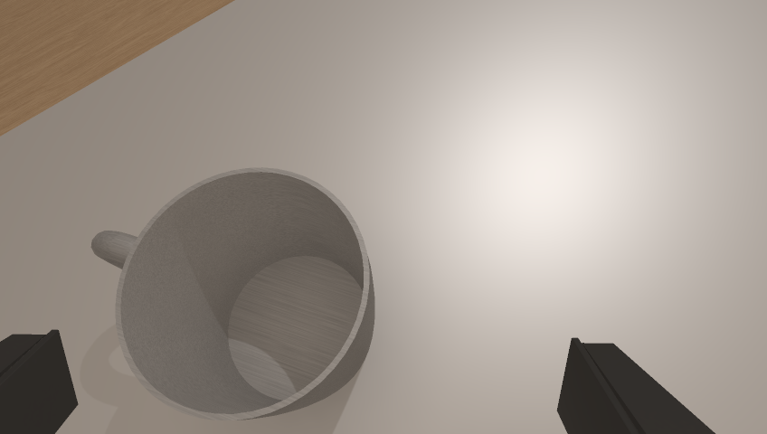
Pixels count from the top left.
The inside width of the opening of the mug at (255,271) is 0.07 m.
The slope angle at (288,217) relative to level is 85°.
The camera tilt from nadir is 23°.
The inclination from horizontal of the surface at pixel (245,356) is 0°.
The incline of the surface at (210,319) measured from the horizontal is 84°.
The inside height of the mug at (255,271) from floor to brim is 0.07 m.
